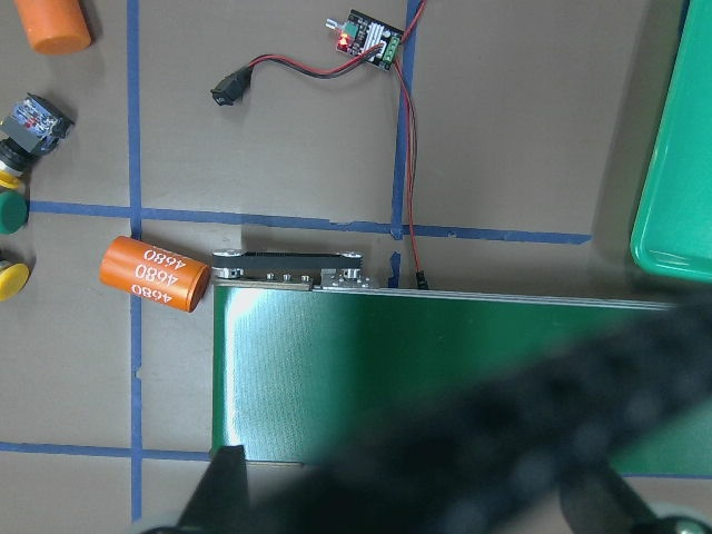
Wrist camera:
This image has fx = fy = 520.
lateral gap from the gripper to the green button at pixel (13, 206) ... left 317 mm
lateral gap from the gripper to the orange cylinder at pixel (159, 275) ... left 184 mm
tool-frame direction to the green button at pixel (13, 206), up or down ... up
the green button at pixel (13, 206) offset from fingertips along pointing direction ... 299 mm
